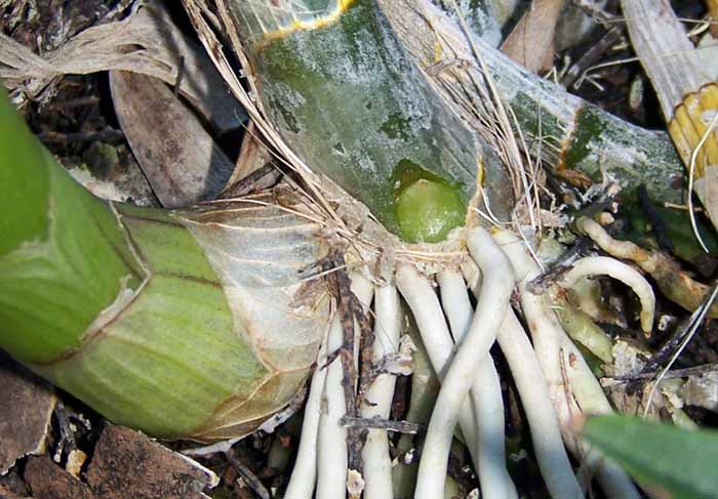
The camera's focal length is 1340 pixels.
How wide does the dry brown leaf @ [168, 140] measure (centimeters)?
~1.2 centimeters
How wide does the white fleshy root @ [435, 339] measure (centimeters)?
~0.4 centimeters
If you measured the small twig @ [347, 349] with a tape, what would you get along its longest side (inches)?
~1.2 inches
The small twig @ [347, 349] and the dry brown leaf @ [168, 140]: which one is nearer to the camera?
The small twig
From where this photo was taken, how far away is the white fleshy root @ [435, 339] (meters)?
~0.185 meters
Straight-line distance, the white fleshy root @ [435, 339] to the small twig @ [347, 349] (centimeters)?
~1.2 centimeters
